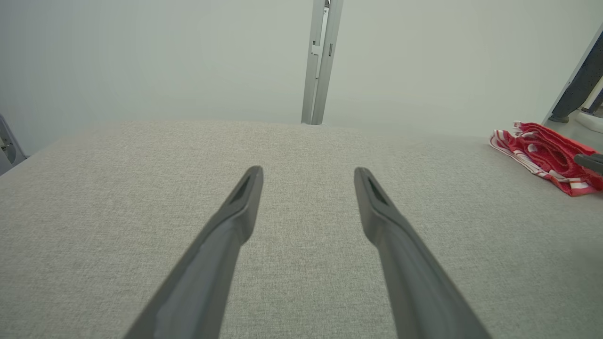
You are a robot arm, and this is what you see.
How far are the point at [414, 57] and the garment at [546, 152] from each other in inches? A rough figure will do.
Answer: ~18 in
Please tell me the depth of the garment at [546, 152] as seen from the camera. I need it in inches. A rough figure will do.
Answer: The depth is 16 in.
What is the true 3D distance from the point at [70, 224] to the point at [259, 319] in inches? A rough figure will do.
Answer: Roughly 8 in in a straight line.
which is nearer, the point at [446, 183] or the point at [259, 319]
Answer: The point at [259, 319], I think.
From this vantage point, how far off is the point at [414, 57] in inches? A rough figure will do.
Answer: I'd say 29 in.
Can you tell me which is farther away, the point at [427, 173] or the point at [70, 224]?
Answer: The point at [427, 173] is the more distant one.
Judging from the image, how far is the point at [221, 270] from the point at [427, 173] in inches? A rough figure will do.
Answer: Roughly 14 in in a straight line.
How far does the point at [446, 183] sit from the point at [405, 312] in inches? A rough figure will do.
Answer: approx 13 in
